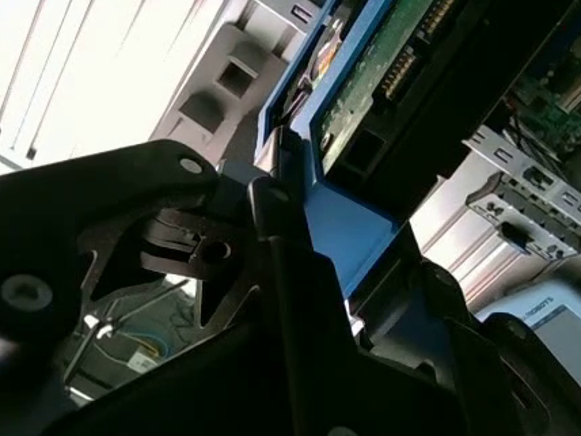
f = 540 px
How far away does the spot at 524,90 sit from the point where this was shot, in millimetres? 458 mm.
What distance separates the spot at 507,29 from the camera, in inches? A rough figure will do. 5 in.
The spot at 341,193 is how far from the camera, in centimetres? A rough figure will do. 13 cm.
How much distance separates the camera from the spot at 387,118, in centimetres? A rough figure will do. 13 cm.
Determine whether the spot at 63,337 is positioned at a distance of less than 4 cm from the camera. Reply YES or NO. NO.
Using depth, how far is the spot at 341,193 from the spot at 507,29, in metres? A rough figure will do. 0.05 m.
